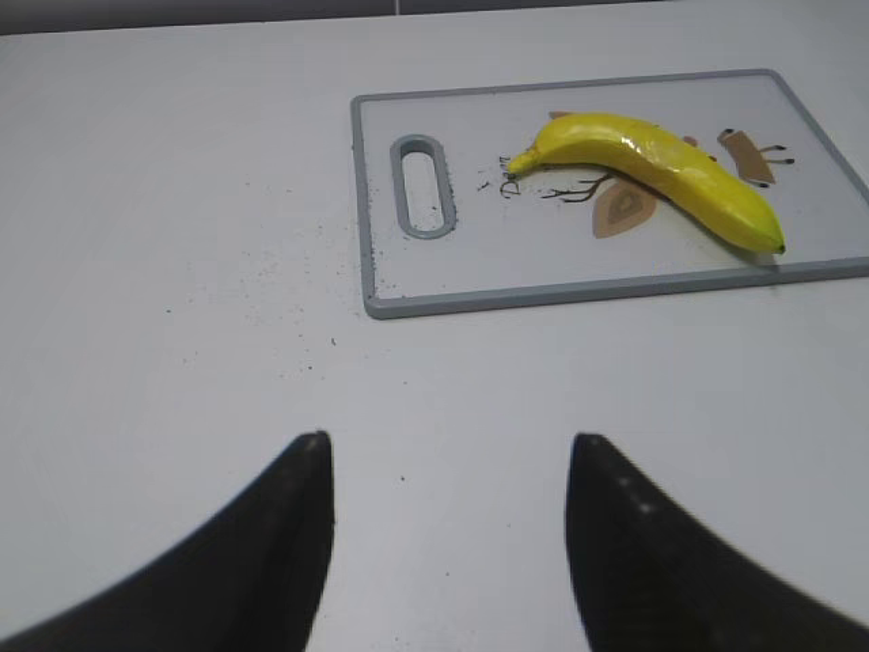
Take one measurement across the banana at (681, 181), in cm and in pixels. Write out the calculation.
True span: about 16.4 cm
Opposite edges: (538, 135), (772, 210)
Span in pixels = sqrt((772 - 538)^2 + (210 - 135)^2) = 246 px
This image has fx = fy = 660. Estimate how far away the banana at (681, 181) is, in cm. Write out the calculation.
Depth = focal length * true span / span in pixels = 660 * 16.4 / 246 = 44.0 cm
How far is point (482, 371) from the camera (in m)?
0.39
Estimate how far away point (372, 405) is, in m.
0.38
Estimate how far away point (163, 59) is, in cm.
60.6
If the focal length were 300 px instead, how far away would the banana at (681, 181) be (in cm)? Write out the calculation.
Depth = focal length * true span / span in pixels = 300 * 16.4 / 246 = 20.0 cm
